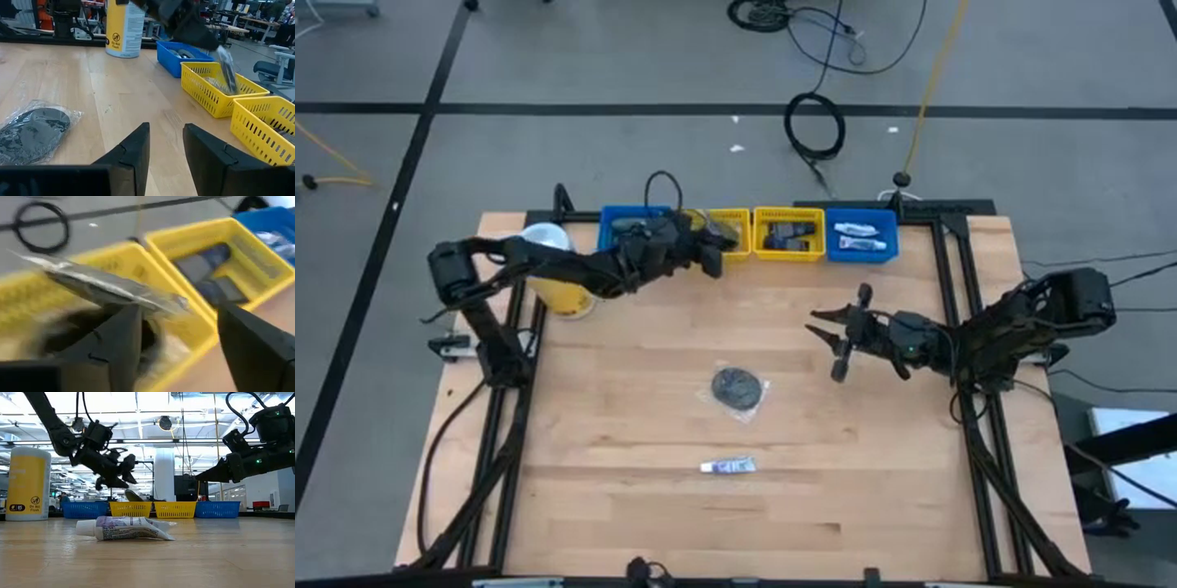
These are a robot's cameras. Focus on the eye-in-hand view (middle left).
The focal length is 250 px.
What's the sideways correction so the jaws line up with the flat wrapped disc located at (112, 284) in centimeters? Answer in JSON. Count right as positive.
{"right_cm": -4.2}
Looking down the gripper's axis, how far ahead of the tips is the flat wrapped disc located at (112, 284) in centimeters? Answer in JSON.
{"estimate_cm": 7.1}
